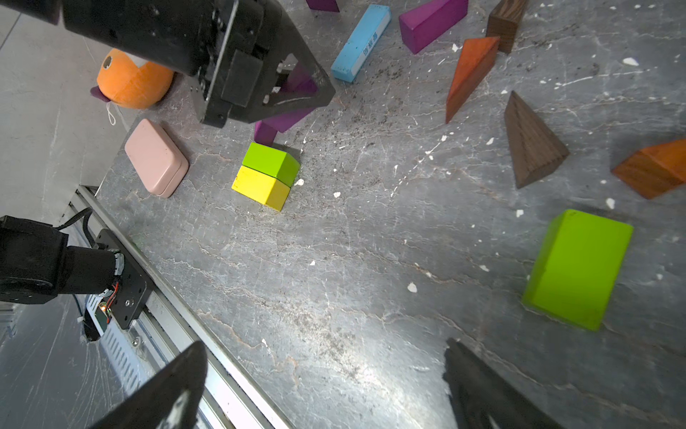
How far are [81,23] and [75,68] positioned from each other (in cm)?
59.7

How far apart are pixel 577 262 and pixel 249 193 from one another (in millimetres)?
275

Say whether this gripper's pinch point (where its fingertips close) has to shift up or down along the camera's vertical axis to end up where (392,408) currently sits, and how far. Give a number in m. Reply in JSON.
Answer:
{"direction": "down", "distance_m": 0.090}

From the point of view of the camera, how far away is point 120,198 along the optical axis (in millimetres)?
453

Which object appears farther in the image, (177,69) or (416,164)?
(416,164)

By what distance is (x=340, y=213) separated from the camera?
250mm

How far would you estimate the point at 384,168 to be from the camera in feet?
0.79

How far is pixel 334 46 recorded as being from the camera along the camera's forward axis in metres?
0.32

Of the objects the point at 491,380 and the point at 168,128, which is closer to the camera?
the point at 491,380

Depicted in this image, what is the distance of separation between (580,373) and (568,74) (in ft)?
0.68

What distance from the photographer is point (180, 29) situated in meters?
0.12

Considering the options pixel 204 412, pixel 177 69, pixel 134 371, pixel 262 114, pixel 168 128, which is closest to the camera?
pixel 177 69

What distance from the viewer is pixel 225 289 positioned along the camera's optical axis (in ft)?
0.95

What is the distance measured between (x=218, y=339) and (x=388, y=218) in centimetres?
22.9

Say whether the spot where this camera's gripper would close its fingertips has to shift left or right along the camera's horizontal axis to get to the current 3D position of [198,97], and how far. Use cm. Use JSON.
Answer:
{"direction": "left", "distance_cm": 7.6}

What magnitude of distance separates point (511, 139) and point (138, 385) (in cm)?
47.6

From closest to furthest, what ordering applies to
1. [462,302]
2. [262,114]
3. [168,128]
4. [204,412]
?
[262,114] → [462,302] → [204,412] → [168,128]

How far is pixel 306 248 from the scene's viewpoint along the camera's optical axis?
0.842ft

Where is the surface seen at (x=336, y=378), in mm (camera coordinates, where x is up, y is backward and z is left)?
(-134, -210, -5)

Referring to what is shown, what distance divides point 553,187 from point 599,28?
0.434ft

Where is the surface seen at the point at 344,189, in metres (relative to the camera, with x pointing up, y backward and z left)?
(0.025, -0.255, -0.014)

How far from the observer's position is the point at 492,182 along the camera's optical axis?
0.20 m

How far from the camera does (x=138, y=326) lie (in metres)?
0.33

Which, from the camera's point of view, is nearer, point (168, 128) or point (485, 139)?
point (485, 139)

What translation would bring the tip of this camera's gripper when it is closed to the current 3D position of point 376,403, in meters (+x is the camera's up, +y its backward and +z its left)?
(-0.090, -0.097, -0.036)

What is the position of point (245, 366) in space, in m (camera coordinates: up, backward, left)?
(-0.148, -0.250, 0.088)

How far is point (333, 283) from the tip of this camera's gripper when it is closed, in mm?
139
